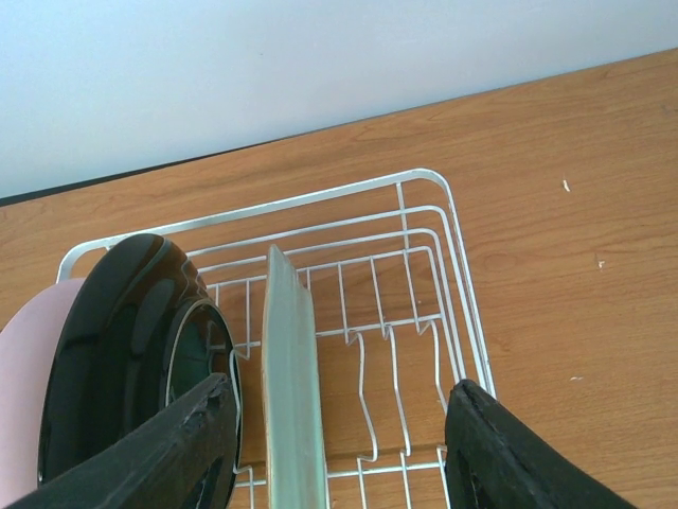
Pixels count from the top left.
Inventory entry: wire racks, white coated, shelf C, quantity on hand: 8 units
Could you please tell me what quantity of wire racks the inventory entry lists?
The entry lists 8 units on hand.

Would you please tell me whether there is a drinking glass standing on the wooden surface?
No, there isn't.

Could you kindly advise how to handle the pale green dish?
Grip its edge gently.

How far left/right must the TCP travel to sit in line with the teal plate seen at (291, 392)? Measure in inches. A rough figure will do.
left: 1

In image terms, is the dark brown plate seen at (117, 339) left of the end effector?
Yes.

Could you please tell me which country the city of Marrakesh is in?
Morocco

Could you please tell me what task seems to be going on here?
The gripper seems to be placing dishes in a rack or taking them out.

